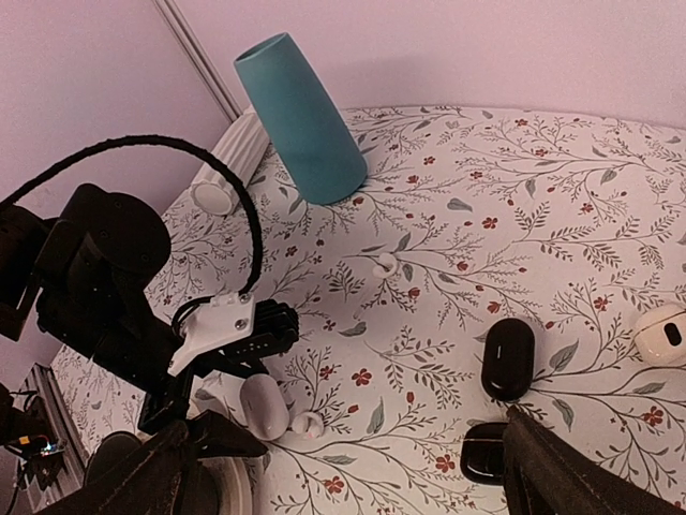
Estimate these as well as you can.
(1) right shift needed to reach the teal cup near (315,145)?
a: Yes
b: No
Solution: b
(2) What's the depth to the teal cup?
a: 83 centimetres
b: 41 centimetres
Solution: b
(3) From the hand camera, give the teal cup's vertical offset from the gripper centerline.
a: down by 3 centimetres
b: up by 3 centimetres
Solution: b
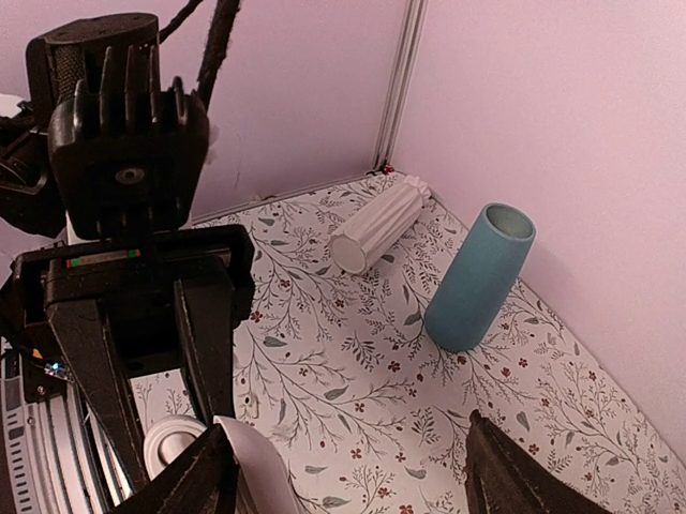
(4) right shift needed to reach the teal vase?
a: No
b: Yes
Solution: b
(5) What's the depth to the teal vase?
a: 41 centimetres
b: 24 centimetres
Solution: a
